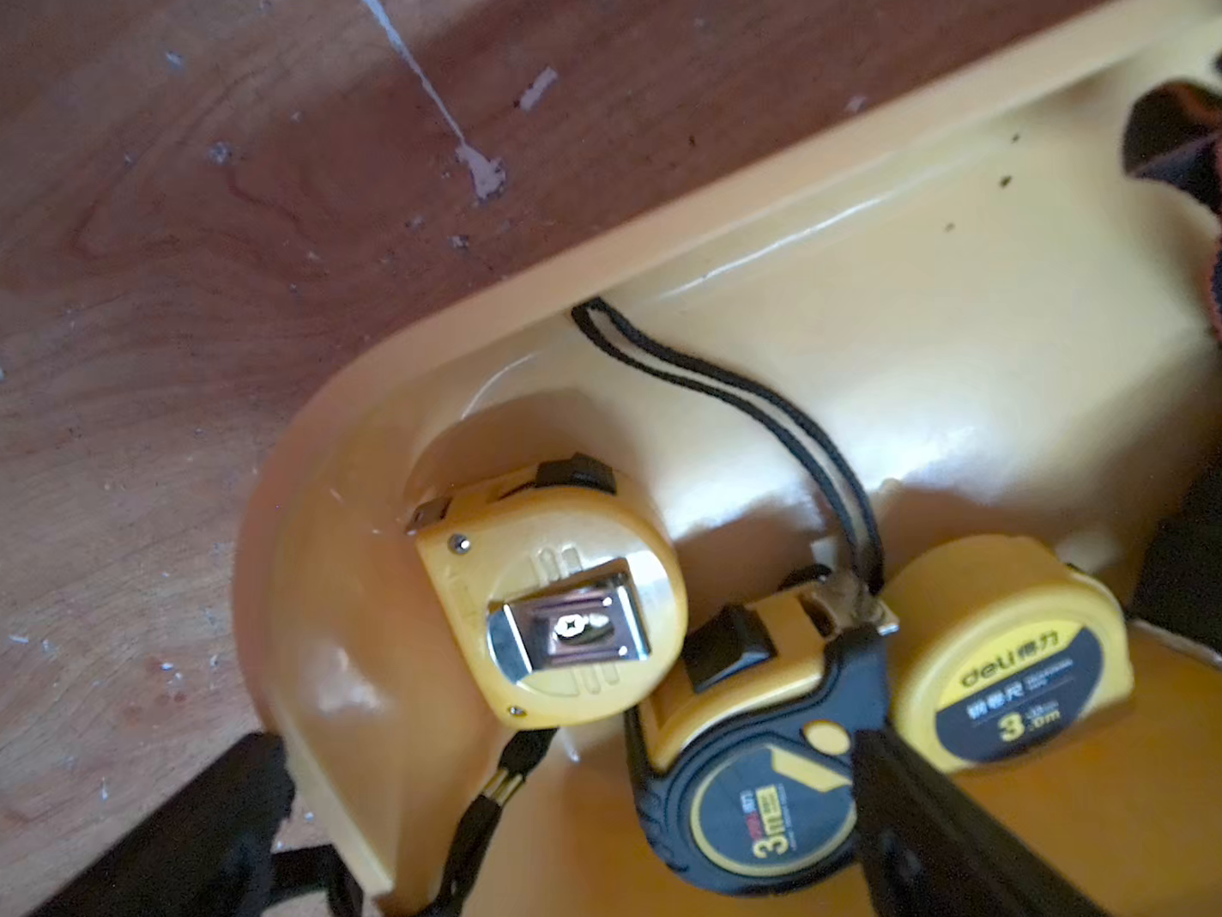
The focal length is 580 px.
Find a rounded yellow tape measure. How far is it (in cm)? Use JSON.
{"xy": [1010, 645], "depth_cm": 12.5}
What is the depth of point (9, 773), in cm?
17.7
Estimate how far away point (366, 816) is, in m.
0.099
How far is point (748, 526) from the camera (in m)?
0.150
